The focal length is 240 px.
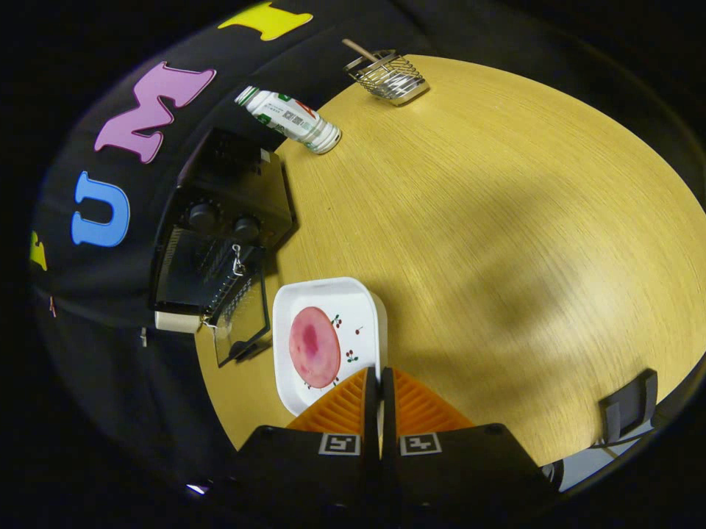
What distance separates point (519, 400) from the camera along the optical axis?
0.135 m

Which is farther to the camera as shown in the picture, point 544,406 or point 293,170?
point 293,170

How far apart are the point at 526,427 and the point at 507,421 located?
23 millimetres

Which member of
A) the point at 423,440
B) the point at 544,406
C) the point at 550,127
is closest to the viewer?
the point at 423,440

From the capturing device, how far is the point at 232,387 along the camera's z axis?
463 millimetres

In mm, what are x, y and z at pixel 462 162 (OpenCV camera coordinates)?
(109, -124, 212)

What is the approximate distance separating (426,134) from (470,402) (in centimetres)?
33.8

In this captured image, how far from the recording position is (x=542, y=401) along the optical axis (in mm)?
121

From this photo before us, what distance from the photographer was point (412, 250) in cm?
23.2

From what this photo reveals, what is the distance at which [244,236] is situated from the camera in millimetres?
304

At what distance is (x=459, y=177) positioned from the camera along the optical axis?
212 millimetres

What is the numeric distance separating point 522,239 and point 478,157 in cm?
11.1

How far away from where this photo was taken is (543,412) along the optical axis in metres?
0.116

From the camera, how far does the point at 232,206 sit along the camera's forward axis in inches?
10.68

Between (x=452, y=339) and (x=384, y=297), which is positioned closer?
(x=452, y=339)

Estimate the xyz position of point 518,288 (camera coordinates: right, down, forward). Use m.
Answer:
(0.133, 0.021, 0.161)

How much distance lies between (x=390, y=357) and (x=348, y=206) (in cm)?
21.4

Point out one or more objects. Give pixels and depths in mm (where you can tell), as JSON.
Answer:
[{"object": "food", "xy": [314, 347]}, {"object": "glass door", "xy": [242, 323]}, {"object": "bottle", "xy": [290, 119], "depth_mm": 289}, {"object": "dark clip", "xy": [632, 404]}, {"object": "wire basket", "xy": [387, 76]}, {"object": "toaster oven", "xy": [223, 220], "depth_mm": 279}]
